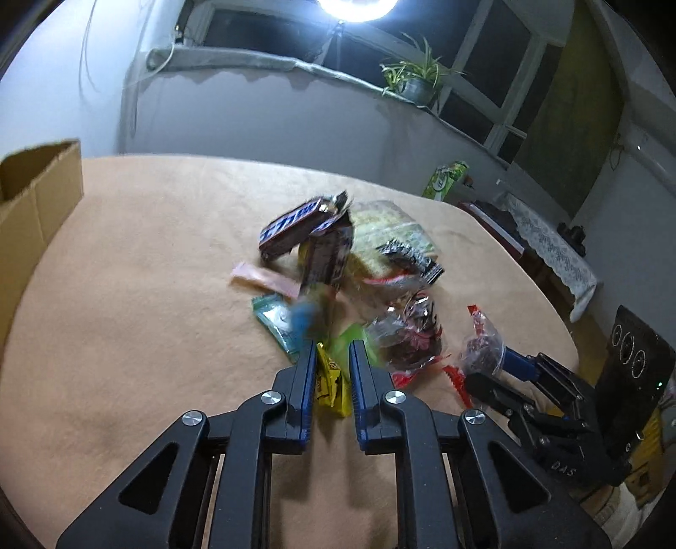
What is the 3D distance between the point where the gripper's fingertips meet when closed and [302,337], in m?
0.027

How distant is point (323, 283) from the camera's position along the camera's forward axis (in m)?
0.166

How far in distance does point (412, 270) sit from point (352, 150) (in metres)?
0.727

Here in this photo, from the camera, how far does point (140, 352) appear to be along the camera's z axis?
0.358ft

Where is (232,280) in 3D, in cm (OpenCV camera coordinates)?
(-7.0, 0.0, 17.1)

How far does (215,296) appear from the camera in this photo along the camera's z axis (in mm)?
156

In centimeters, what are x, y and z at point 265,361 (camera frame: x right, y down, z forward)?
(-3.8, 4.5, 13.6)

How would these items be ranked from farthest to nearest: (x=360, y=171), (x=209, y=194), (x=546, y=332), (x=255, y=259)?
1. (x=360, y=171)
2. (x=546, y=332)
3. (x=209, y=194)
4. (x=255, y=259)

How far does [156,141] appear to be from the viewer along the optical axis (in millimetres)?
541

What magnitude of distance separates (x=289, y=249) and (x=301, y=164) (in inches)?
26.11

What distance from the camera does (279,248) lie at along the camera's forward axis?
0.196m

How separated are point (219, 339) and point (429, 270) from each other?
0.154 metres

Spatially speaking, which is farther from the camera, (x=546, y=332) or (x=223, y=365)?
(x=546, y=332)

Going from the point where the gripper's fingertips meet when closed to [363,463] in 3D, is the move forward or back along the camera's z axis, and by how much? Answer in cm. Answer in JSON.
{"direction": "back", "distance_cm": 2.1}

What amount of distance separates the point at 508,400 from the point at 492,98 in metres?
2.273

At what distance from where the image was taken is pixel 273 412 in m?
0.073

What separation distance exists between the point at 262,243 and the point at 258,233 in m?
0.032

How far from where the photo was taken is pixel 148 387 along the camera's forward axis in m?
0.098

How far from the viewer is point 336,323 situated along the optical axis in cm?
17.0

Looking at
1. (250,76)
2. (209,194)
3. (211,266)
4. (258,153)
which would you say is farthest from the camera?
(258,153)

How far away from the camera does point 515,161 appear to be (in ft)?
3.038

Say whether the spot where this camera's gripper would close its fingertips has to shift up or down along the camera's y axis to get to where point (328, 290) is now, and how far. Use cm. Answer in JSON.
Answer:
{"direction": "up", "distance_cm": 2.9}

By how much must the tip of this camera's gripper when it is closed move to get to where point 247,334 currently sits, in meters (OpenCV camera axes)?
(-0.050, -0.003, 0.014)

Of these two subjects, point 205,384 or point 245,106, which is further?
point 245,106

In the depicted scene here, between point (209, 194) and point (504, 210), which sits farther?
point (504, 210)

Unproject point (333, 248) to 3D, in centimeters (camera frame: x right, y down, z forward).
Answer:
(0.0, -2.0, 15.4)

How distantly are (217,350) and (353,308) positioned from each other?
97mm
